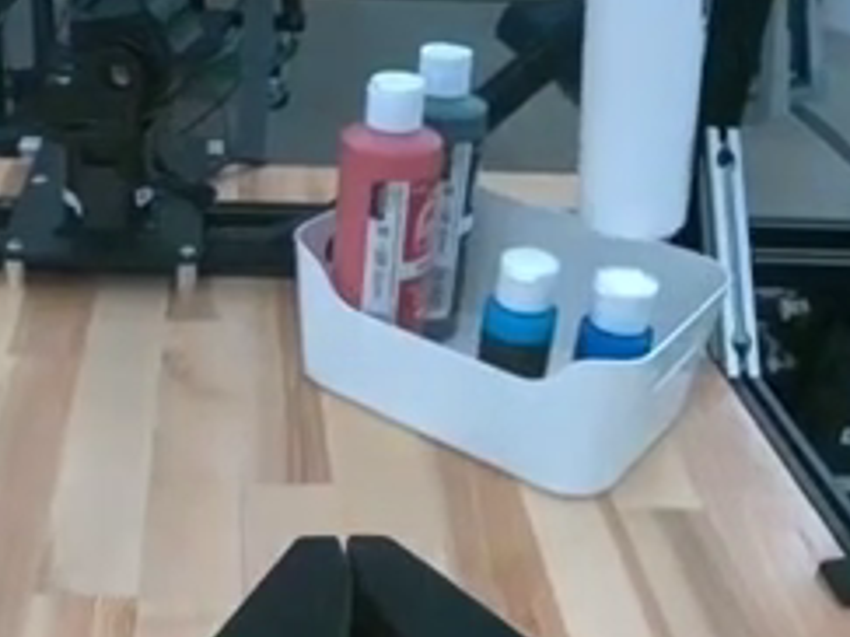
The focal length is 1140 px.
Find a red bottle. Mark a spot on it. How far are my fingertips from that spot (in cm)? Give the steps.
Where the fingertips would meet: pixel (364, 591), depth: about 11.0 cm
Red bottle: pixel (386, 148), depth: about 54.0 cm
Ahead = object depth - fingertip depth = 54.0 - 11.0 = 43.0 cm
Right of the fingertips: about 5.1 cm
Down from the fingertips: about -13.5 cm
Total distance = sqrt(ahead^2 + right^2 + down^2) = sqrt(43.0^2 + 5.1^2 + (-13.5)^2) = 45.4 cm
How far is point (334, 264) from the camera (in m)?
0.586
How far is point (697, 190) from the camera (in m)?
0.684
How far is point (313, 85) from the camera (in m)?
3.431
